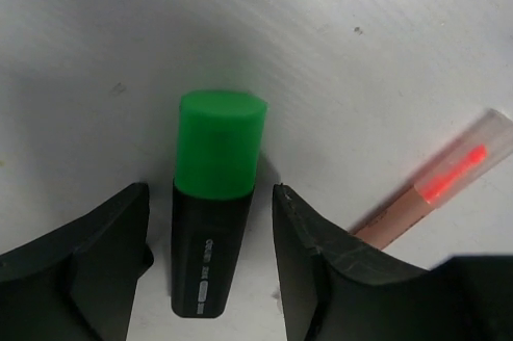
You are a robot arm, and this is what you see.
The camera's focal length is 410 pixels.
depth of the pink stick at <429, 190>
The distance between the lens and the pink stick at <429, 190> is 14.8 centimetres.
How far apart sideways are the gripper tips and the green cap at <220, 146>, and in what direction?
Lining my fingers up with the green cap at <220, 146> takes a sideways move of 0.4 centimetres to the right.
Distance of the green cap at <220, 146> from the lens?
The green cap at <220, 146> lies at roughly 12.3 centimetres from the camera.
How far must the arm move sideways so the gripper is aligned with the pink stick at <429, 190>?
The left-right offset of the pink stick at <429, 190> with respect to the end effector is 8.0 centimetres to the right.
